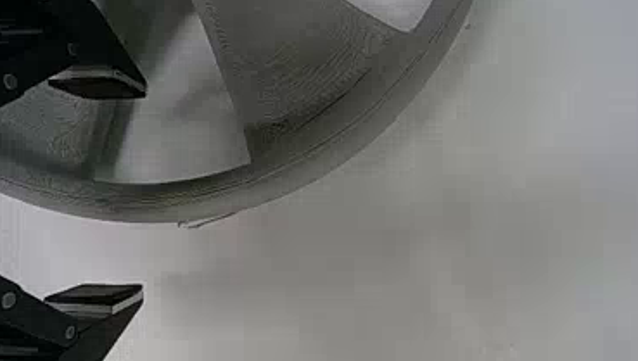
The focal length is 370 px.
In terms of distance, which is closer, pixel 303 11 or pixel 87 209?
pixel 87 209

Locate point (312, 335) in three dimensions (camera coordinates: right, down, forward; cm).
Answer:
(-0.4, 7.9, 18.6)

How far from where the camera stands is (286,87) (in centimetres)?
16.7

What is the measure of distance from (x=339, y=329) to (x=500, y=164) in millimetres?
117

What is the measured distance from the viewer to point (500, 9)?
0.653 feet

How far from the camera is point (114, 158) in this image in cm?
19.2

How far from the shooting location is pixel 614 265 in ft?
0.62

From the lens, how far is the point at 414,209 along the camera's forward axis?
0.19 m

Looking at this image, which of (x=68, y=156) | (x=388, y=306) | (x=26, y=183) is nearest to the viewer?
(x=26, y=183)

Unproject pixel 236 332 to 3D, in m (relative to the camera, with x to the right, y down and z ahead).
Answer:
(-0.043, 0.078, 0.187)

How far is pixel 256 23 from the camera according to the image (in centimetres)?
17.6

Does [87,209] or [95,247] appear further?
[95,247]

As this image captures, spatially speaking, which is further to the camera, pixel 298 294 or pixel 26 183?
pixel 298 294

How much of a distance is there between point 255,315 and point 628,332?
186 millimetres

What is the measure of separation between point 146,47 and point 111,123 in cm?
4.5

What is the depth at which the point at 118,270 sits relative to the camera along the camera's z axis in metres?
0.19

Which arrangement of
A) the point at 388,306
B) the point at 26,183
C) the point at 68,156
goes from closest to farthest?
the point at 26,183, the point at 68,156, the point at 388,306

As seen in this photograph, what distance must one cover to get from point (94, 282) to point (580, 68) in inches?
10.85

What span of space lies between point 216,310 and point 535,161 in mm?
179

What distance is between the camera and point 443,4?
6.28 inches

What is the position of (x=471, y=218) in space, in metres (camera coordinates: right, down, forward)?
(0.077, 0.019, 0.190)

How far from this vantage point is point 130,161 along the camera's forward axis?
0.19 meters

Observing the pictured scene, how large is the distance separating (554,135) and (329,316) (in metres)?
0.15
